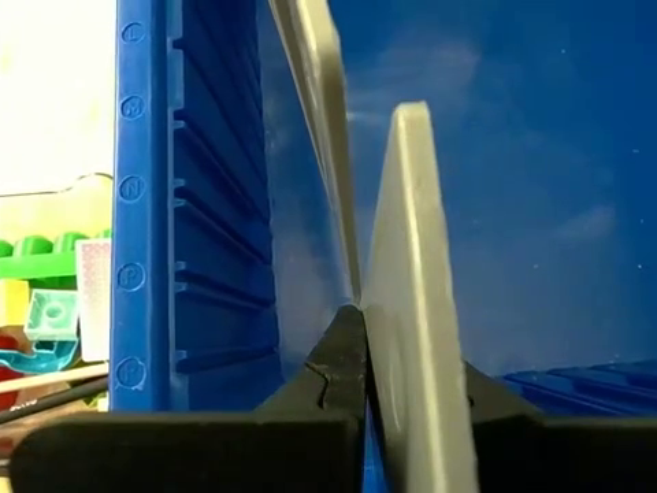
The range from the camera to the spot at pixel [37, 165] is 38 cm.
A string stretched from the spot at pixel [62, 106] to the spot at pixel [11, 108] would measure 5 cm.
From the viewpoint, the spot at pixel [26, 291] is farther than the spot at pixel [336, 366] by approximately 24 cm.
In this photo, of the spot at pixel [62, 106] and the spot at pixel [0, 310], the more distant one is the spot at pixel [62, 106].
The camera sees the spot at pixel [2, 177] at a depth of 38 cm.
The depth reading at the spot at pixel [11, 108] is 39 cm.
